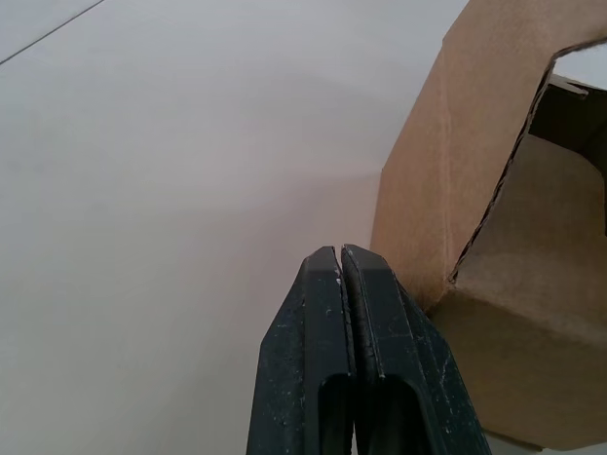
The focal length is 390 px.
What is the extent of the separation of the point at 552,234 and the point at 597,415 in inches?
1.66

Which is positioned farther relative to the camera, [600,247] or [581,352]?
[600,247]

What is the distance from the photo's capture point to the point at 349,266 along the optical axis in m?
0.076

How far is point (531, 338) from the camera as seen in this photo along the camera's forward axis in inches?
2.85

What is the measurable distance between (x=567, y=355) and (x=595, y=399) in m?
0.020

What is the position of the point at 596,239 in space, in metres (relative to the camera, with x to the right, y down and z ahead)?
(0.078, 0.003, 0.102)

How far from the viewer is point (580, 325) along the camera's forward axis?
2.86 inches

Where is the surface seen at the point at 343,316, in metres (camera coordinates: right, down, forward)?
(0.007, 0.015, 0.066)

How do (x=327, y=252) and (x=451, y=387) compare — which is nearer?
(x=451, y=387)

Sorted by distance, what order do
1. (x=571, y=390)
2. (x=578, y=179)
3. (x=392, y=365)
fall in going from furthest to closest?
(x=578, y=179)
(x=571, y=390)
(x=392, y=365)

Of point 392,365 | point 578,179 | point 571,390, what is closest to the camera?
point 392,365

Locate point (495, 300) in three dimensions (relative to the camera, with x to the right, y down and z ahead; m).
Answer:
(0.034, 0.013, 0.069)

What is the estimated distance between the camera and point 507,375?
0.083 meters

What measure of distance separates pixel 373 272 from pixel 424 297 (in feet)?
0.047

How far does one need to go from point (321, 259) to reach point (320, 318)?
1.7cm

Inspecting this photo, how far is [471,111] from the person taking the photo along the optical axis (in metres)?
0.084

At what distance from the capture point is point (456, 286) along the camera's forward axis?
0.069 meters

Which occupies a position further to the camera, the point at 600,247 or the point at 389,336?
the point at 600,247

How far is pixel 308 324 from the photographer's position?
0.064 metres

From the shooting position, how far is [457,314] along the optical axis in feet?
0.237

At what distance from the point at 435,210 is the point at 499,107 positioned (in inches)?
0.98

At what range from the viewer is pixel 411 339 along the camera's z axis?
0.202 ft
